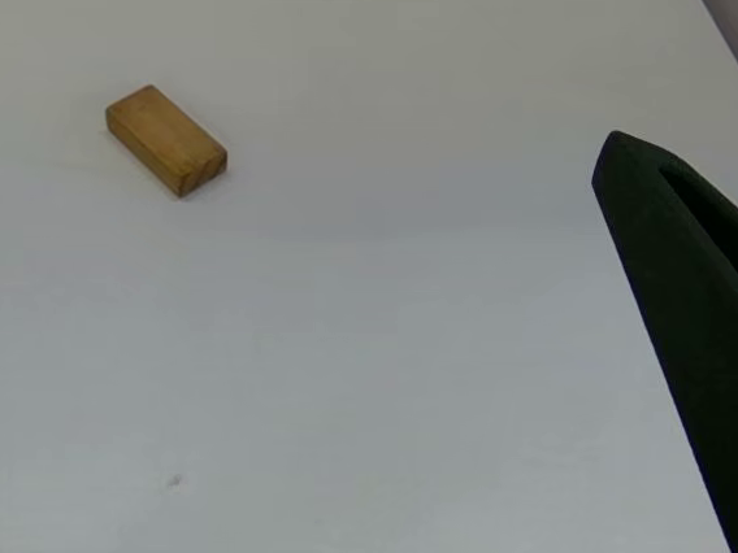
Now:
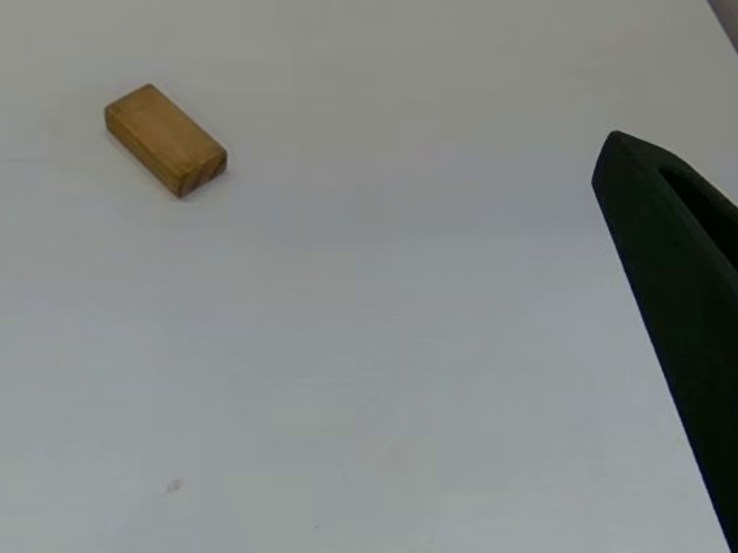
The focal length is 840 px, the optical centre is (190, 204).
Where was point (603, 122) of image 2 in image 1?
[603, 123]
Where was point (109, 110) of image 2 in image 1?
[110, 111]
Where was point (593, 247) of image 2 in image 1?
[591, 246]
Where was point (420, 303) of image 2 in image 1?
[420, 301]
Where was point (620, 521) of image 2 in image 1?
[619, 517]
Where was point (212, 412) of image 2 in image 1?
[213, 409]
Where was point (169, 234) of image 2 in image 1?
[170, 233]
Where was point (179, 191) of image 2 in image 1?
[180, 190]
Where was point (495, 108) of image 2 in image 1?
[494, 109]
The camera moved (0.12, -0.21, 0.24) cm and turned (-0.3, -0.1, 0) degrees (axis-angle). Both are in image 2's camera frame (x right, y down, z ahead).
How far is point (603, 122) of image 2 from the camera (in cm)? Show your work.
Match in image 1: (603, 123)
Lens distortion: small
Corrected for the turn = (603, 123) rotated by (0.3, 0.1, 0) degrees = (605, 118)
Parallax in y = 118 - 122 = -4 px, too small to triangulate
Depth ≈ 42.8 cm
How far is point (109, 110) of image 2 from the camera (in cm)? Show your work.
Match in image 1: (110, 111)
Lens distortion: small
Corrected for the turn = (110, 111) rotated by (0.3, 0.1, 0) degrees = (111, 107)
Parallax in y = 107 - 110 = -3 px, too small to triangulate
Depth ≈ 40.6 cm
